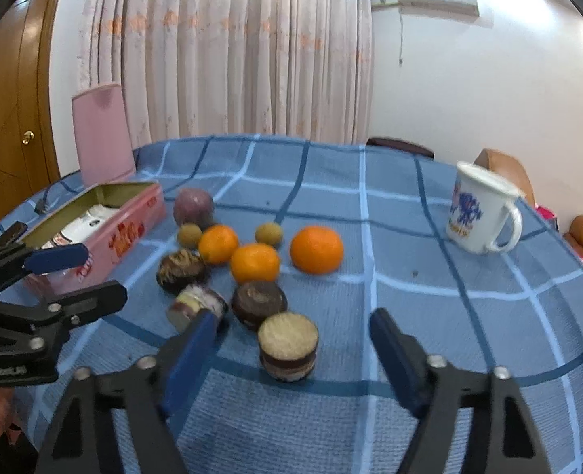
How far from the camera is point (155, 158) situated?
485mm

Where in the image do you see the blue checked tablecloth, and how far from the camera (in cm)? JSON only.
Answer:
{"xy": [440, 326], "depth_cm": 16.2}

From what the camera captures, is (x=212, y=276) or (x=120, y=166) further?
(x=120, y=166)

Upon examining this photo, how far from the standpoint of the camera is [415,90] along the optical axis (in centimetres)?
189.9

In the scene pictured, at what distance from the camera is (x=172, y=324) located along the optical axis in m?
0.15

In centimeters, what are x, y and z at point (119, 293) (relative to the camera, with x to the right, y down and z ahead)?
(-9.7, 3.1, 11.2)

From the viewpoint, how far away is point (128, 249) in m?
0.23

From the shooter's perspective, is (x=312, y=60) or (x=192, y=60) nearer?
(x=192, y=60)

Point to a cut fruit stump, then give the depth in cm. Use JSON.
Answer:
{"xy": [288, 345], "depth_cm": 12.3}

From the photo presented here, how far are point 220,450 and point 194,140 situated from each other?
534mm

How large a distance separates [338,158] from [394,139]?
200.7cm

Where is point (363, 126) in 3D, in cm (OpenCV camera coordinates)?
(73.2, -113.7, 228.3)

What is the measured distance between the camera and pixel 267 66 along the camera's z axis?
3.970 ft

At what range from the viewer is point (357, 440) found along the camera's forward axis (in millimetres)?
95

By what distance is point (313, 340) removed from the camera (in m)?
0.13

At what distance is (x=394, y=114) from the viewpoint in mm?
2152

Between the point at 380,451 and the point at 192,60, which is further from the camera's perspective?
the point at 192,60

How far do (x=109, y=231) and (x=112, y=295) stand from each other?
12.9 cm

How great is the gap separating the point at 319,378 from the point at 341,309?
0.201 ft
